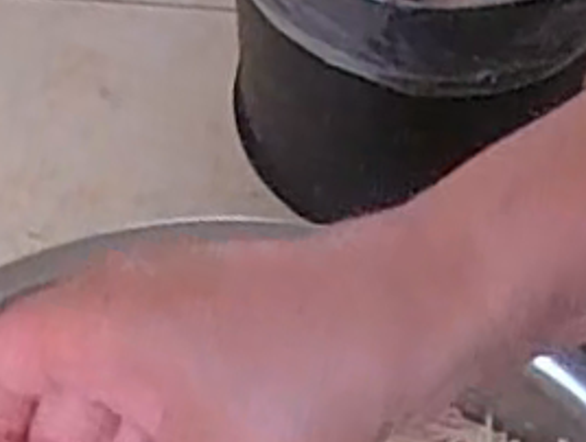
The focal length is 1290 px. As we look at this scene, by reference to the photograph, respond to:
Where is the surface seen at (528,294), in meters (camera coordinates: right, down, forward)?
(0.052, 0.016, 0.286)

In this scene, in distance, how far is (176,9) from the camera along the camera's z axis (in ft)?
3.046

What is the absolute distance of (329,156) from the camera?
790 millimetres

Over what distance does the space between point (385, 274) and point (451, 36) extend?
0.363 metres

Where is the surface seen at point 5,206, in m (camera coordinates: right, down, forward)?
(-0.185, -0.010, 0.846)

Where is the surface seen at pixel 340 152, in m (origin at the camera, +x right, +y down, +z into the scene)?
(0.029, -0.042, 0.786)

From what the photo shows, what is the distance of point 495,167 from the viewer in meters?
0.293

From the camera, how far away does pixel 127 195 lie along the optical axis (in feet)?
2.782

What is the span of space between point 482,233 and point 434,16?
347 millimetres

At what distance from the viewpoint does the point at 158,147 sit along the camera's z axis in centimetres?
86.0

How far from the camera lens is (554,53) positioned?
2.151 ft

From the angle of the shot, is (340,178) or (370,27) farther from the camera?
(340,178)

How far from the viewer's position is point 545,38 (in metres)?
0.642

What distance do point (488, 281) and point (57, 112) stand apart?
0.631 m

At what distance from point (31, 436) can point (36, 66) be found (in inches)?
23.49

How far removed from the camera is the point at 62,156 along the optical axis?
0.858 meters

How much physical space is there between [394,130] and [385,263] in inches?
19.24

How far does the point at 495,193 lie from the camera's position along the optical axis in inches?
11.38

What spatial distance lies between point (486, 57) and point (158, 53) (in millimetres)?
323
